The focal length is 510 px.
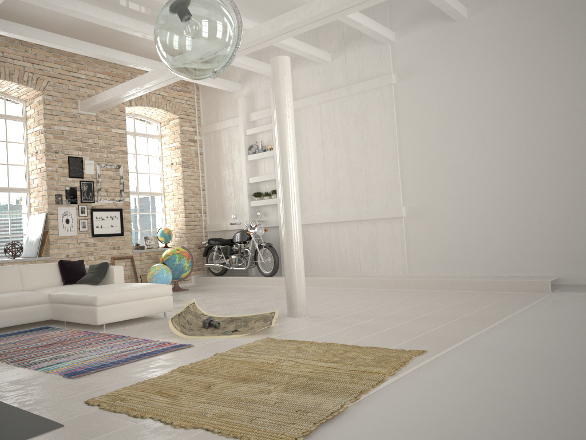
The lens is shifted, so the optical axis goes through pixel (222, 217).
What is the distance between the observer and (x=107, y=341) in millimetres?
5154

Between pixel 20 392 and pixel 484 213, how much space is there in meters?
6.87

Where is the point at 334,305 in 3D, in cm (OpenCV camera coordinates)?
(149, 117, 680)

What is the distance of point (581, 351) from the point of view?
377cm

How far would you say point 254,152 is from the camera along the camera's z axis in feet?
34.9

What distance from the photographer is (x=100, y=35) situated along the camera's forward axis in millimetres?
9263

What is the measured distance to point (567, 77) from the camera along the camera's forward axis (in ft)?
22.7

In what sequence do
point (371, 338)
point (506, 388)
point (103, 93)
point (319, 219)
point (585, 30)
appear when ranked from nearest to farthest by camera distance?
point (506, 388)
point (371, 338)
point (585, 30)
point (103, 93)
point (319, 219)

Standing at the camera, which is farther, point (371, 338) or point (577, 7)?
point (577, 7)

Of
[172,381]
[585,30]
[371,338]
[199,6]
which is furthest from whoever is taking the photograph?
[585,30]

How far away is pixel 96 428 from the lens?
2718mm

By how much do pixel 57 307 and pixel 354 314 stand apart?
3.63 metres

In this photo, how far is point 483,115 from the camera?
7.65 m

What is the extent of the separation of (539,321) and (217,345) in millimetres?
3172

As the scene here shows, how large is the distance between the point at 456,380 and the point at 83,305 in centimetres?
420

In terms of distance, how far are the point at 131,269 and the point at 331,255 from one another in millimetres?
3861

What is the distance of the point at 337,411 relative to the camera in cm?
275

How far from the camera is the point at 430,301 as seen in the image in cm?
658

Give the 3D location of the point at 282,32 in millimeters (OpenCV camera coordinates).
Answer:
(746, -2307, 6370)

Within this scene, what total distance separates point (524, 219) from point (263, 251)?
15.8 ft

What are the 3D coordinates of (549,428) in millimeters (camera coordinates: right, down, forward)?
(1543, 999, 2412)

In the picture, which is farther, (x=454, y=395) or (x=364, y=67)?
(x=364, y=67)
